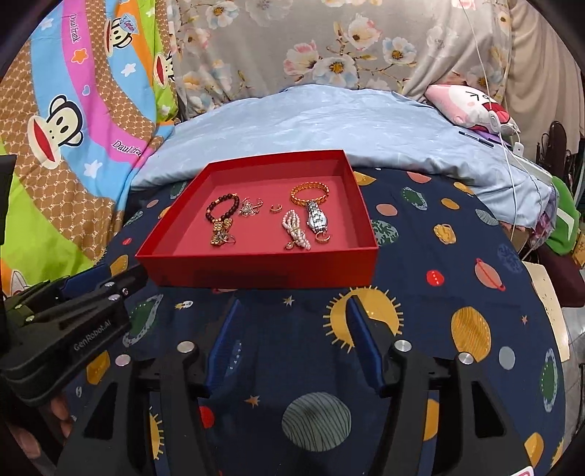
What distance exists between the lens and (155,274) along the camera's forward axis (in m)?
0.215

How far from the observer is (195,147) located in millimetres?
507

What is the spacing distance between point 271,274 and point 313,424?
0.428 ft

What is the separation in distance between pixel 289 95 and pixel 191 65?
556 mm

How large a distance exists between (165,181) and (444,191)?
555mm

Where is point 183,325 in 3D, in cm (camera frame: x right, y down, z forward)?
(-10.7, 7.7, 19.3)

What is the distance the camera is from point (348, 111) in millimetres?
671

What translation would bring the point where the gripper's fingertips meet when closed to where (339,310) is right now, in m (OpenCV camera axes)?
(0.039, 0.019, 0.060)

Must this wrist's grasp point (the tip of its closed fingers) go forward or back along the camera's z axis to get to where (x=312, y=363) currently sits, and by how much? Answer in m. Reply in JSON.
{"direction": "forward", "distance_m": 0.031}

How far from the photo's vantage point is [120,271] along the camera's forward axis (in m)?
0.258

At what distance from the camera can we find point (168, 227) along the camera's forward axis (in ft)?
0.858

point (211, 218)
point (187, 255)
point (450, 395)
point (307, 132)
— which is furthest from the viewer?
point (307, 132)

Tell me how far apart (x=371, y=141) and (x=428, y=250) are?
0.301 meters

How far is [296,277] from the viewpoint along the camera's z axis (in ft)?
0.651

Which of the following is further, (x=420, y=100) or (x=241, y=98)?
(x=241, y=98)

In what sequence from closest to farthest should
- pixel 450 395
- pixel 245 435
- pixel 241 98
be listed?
pixel 450 395 < pixel 245 435 < pixel 241 98

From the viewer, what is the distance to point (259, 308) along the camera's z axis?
0.658 ft

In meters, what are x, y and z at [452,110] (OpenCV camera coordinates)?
(0.637, -0.547, 0.615)

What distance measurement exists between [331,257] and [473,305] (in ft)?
0.521

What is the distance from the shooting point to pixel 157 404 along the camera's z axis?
0.439 feet

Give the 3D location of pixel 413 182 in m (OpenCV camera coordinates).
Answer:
(0.206, -0.110, 0.340)

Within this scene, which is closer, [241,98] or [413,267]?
[413,267]

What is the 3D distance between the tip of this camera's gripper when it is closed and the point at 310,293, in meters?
0.079

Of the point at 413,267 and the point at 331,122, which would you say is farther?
the point at 331,122

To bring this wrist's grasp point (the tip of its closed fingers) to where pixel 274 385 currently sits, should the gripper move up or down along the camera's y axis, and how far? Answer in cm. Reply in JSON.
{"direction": "down", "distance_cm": 7.0}

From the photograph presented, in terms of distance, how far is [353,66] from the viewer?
0.801m

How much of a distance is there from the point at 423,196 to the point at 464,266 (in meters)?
0.146
